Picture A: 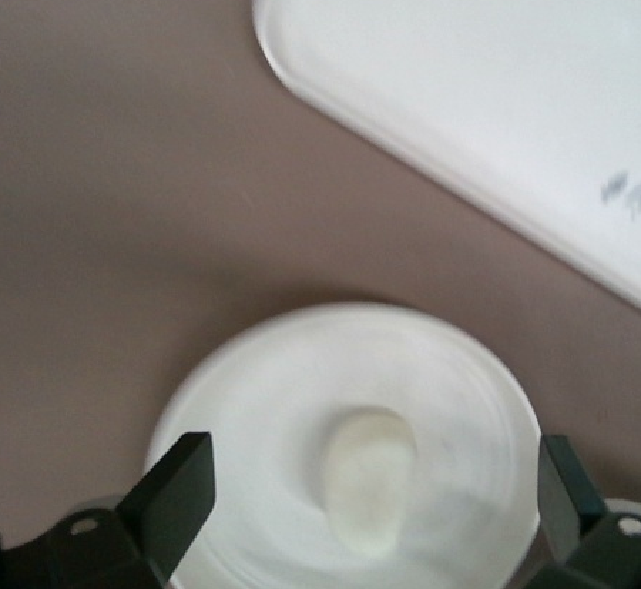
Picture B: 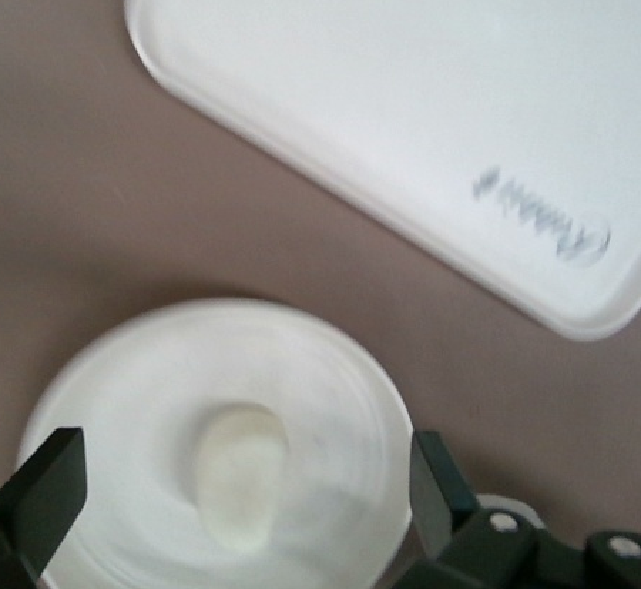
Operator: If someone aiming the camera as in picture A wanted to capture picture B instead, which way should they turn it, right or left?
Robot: Right.
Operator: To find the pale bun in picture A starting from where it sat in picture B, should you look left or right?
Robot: Right.
